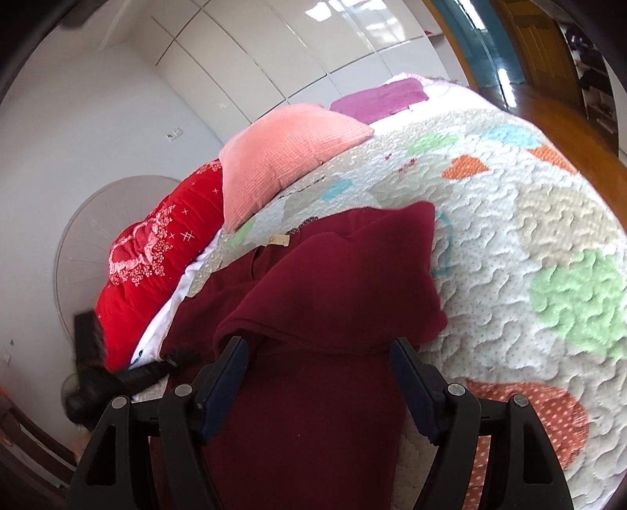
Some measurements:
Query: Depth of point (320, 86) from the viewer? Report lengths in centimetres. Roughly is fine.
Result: 147 cm.
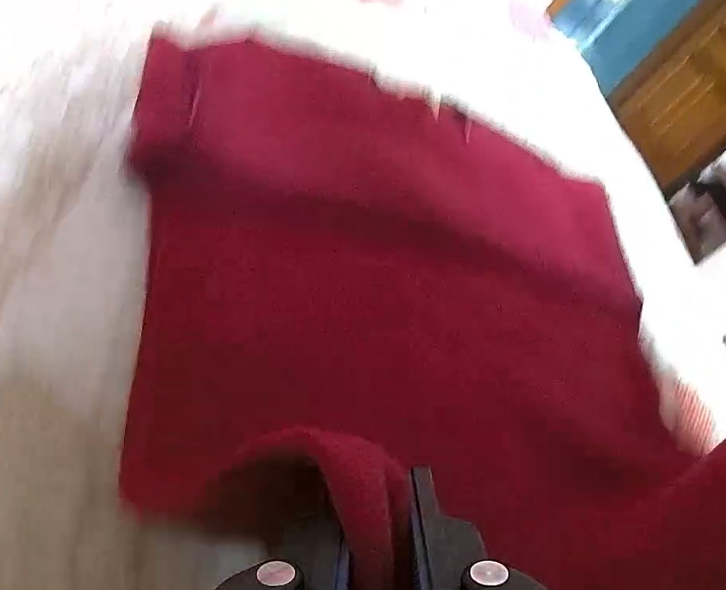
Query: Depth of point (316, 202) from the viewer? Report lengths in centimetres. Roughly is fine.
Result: 26 cm.
